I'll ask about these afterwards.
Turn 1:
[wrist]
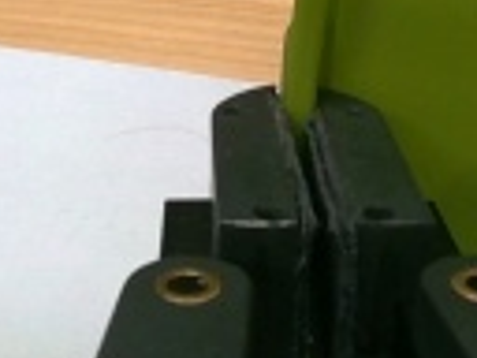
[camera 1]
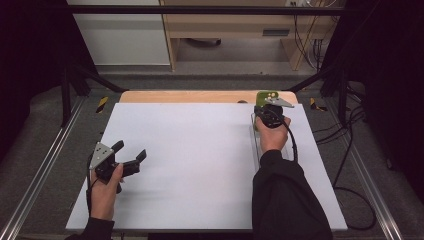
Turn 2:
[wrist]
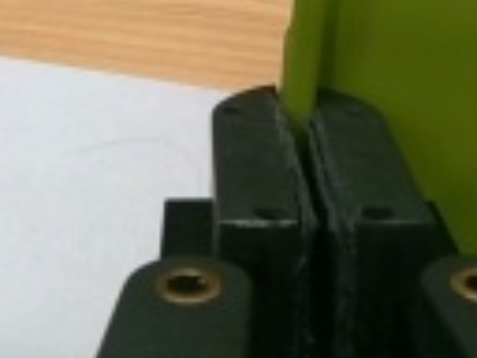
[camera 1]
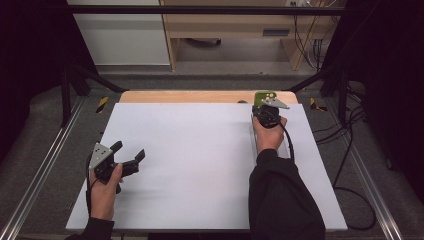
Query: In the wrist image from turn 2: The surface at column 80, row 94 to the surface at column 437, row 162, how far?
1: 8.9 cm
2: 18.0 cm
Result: 2
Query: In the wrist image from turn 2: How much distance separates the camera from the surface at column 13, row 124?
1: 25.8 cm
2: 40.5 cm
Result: 1
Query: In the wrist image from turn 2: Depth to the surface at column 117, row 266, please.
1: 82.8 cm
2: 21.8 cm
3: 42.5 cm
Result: 2
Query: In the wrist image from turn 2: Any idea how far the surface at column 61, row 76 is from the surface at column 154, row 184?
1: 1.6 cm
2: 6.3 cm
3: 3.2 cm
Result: 2
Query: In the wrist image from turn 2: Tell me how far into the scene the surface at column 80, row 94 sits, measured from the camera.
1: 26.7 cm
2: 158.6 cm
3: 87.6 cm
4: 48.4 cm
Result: 1
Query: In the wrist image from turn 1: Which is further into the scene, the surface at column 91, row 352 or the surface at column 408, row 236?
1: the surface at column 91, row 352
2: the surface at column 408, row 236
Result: 1
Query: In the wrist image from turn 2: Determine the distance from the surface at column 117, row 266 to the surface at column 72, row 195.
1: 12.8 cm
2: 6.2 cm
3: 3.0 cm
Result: 3
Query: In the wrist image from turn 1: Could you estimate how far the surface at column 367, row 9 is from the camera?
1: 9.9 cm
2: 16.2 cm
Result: 1
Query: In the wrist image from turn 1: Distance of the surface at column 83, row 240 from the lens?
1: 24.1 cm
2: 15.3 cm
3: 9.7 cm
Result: 1
